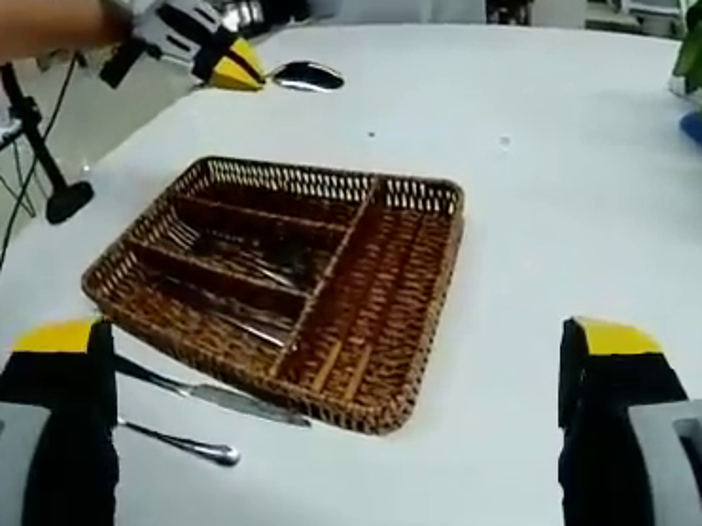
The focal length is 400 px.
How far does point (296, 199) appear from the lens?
19.28 inches

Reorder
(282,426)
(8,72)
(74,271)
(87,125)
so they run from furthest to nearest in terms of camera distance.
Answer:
(87,125) > (8,72) > (74,271) > (282,426)

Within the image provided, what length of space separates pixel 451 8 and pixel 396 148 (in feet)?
2.24

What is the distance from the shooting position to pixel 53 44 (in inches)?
10.38

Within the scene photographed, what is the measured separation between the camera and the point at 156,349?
1.193ft

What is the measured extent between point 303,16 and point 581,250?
4351 mm

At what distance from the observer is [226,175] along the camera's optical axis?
515mm

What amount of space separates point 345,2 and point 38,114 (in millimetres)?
914

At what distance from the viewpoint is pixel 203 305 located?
0.39m

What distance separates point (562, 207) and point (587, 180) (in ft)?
0.22

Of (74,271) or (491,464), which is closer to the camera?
(491,464)

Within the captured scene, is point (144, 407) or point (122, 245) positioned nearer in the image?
point (144, 407)

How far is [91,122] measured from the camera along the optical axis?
2816 millimetres

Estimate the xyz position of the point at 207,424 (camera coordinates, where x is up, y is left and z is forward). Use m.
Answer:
(-0.144, 0.116, 0.307)

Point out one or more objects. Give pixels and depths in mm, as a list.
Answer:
- tray [415, 301]: 366 mm
- tripod stand [69, 201]: 539 mm
- mouse [311, 74]: 312 mm
- knife [210, 394]: 327 mm
- spoon [182, 443]: 295 mm

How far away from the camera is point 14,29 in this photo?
0.751ft

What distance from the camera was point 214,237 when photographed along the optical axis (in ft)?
1.50

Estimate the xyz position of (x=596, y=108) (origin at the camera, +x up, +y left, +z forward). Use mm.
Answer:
(223, -410, 534)
